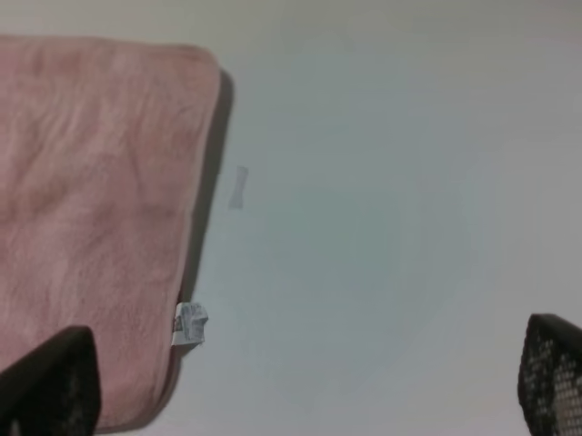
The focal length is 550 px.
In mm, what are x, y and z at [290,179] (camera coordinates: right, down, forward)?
(-2, -32, 452)

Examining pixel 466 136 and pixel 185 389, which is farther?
pixel 466 136

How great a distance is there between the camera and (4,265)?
1.278 feet

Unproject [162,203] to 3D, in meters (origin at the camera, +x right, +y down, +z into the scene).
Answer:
(-0.098, -0.012, 0.414)

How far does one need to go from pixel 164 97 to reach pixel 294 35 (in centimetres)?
14.7

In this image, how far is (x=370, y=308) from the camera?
0.403 meters

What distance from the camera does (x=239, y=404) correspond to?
36.9 cm

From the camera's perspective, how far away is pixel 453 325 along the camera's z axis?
39.8cm

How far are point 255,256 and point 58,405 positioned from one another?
12.93 inches

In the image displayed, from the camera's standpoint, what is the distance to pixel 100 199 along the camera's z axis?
1.355 feet

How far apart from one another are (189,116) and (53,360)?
1.237ft

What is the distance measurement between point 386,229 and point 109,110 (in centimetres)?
24.2

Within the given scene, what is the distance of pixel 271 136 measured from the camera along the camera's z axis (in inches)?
18.55

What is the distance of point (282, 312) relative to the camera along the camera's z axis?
0.399 m

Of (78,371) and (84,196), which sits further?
(84,196)

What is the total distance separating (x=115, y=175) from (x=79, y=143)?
43 millimetres

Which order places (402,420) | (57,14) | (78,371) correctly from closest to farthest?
(78,371), (402,420), (57,14)

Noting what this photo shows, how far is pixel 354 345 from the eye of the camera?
39.0cm

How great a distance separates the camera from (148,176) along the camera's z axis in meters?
0.423

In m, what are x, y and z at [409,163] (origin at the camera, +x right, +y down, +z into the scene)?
(0.097, -0.046, 0.462)

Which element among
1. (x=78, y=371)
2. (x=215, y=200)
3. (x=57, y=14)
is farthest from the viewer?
(x=57, y=14)

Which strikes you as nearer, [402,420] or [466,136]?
[402,420]

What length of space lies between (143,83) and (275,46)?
0.429ft
